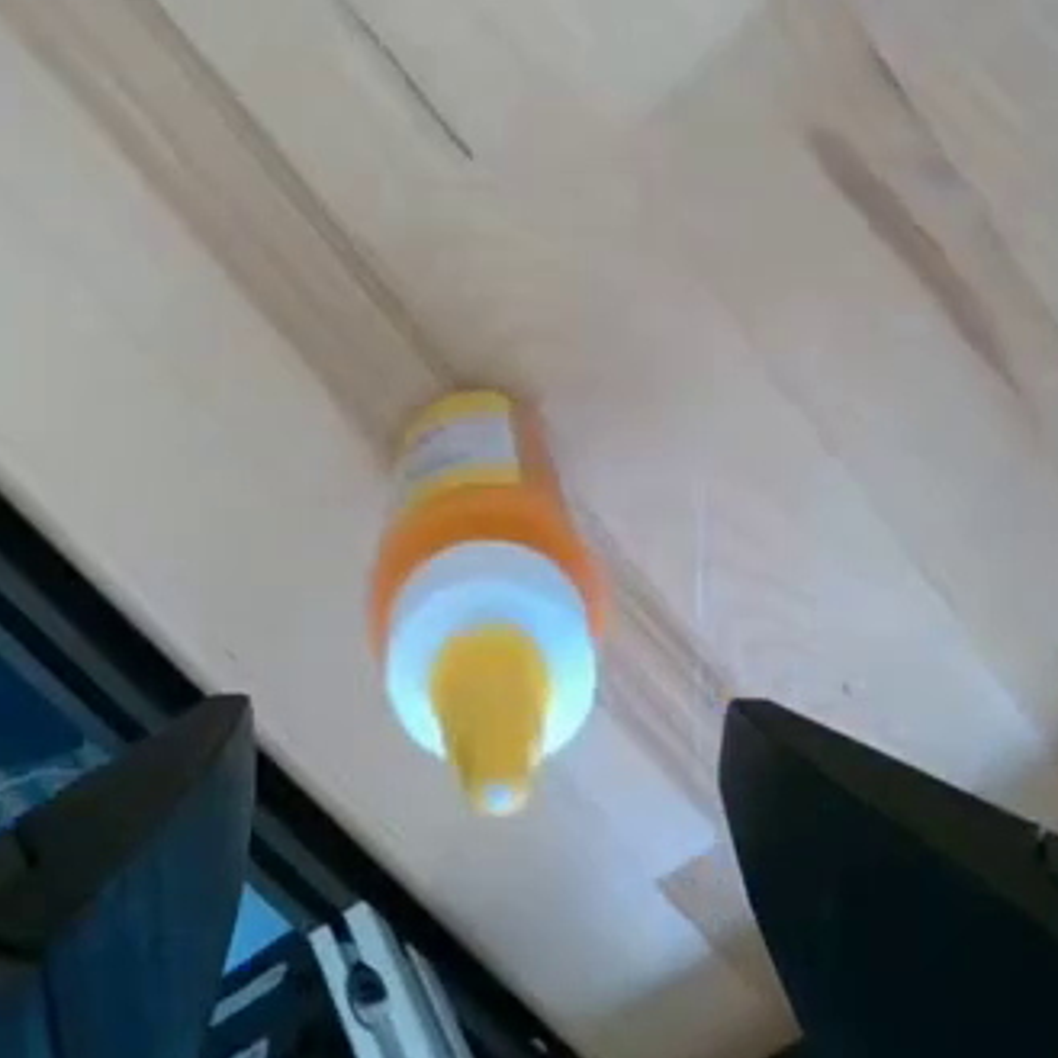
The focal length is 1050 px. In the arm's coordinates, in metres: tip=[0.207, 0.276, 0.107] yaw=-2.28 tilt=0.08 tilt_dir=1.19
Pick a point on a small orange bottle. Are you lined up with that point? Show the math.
Small orange bottle: pixel (474, 612)
Spot straight below the gripper: (498, 634)
Gap right in the picture ≈ -0.003 m
Gap up in the picture ≈ 0.001 m
Picture right, in the arm's axes = (cos(yaw), sin(yaw)) = (cos(-2.28), sin(-2.28)) = (-0.651, -0.759)
Picture up, in the arm's axes = (-sin(yaw), cos(yaw)) = (0.759, -0.651)
Move = gap right · picture right + gap up · picture up = -0.003 · (-0.651, -0.759) + 0.001 · (0.759, -0.651) = (0.003, 0.002) m
Goal = tip + move = (0.207, 0.276) + (0.003, 0.002) = (0.210, 0.278) m
Length of the move = √(0.003² + 0.002²) = 0.004 m
Lined up (within 0.02 m)? 0.004 < 0.02, so yes
